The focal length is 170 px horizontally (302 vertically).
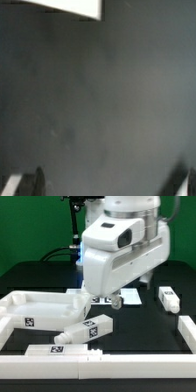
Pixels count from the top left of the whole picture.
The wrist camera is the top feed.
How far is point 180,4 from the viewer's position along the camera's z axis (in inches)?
6.09

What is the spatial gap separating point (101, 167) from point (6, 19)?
0.11 m

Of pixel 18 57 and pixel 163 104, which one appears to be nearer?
pixel 18 57

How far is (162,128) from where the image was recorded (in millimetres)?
172

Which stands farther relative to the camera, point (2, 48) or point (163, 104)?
point (163, 104)

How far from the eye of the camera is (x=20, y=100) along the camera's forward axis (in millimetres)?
153

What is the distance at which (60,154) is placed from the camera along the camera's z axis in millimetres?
165

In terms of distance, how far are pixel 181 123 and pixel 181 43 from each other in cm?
4.7

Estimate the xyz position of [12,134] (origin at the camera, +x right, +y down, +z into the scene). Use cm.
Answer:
(-7.7, 1.8, 15.7)

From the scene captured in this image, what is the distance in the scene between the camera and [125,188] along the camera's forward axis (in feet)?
0.58

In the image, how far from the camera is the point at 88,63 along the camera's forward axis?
15.4cm

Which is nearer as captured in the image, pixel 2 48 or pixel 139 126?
pixel 2 48

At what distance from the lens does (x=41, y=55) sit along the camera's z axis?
149 millimetres

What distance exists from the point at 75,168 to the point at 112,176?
3.7 cm

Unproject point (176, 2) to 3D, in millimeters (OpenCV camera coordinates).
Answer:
(73, -50, 154)

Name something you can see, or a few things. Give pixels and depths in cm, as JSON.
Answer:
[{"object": "bare black table", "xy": [114, 97], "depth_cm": 16.1}]

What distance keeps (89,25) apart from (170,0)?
76mm

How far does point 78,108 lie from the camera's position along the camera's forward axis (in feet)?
0.52
